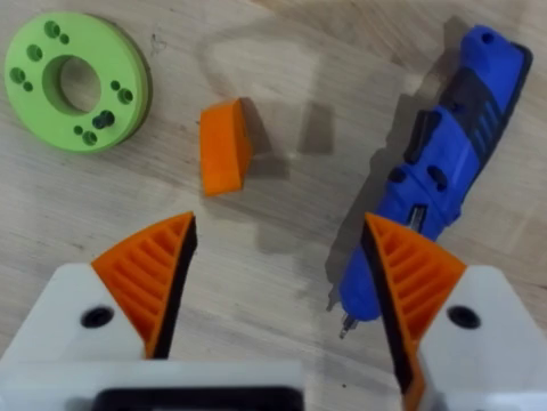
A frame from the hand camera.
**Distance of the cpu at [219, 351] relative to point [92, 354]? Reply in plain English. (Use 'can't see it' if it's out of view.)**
can't see it

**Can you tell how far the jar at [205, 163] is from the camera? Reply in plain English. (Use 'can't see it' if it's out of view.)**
can't see it

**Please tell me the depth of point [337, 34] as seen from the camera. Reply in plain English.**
About 0.271 m from the camera.

